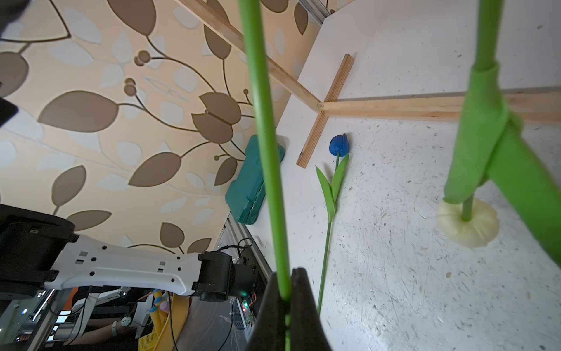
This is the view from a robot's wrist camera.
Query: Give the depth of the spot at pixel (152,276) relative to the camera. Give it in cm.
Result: Maybe 35.4 centimetres.
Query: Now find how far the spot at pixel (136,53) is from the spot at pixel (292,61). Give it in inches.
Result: Somewhere around 18.5 inches.
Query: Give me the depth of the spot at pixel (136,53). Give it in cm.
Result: Approximately 51.3 centimetres.
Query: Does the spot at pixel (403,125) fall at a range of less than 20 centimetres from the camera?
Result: No
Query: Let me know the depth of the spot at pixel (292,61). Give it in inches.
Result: 28.1 inches from the camera.
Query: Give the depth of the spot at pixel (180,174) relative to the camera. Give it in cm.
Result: 63.3 centimetres from the camera.
